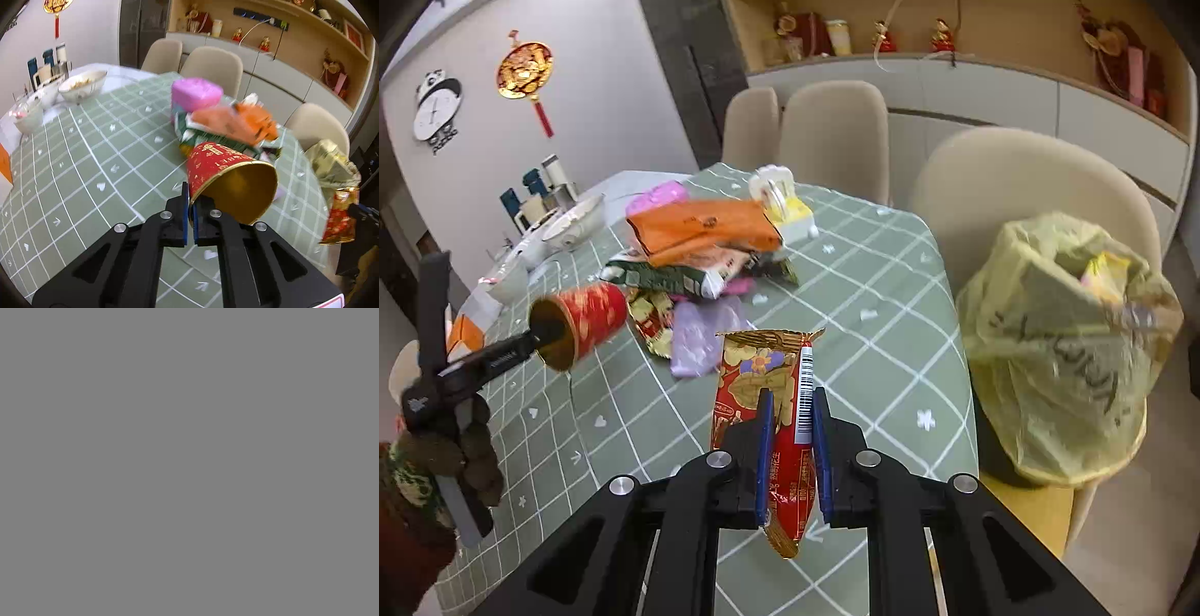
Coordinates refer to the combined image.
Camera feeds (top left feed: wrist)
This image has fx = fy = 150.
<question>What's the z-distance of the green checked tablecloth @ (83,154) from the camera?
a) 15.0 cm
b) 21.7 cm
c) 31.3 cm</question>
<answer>b</answer>
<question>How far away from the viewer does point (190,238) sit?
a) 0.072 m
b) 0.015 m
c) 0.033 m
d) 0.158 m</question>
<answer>d</answer>
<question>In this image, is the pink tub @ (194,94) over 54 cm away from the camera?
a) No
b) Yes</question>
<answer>a</answer>
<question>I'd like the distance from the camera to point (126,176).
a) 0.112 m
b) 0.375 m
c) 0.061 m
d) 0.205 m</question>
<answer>d</answer>
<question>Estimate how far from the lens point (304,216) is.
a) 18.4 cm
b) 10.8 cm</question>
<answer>a</answer>
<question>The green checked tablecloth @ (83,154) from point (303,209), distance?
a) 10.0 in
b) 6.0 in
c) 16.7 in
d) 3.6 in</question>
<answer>c</answer>
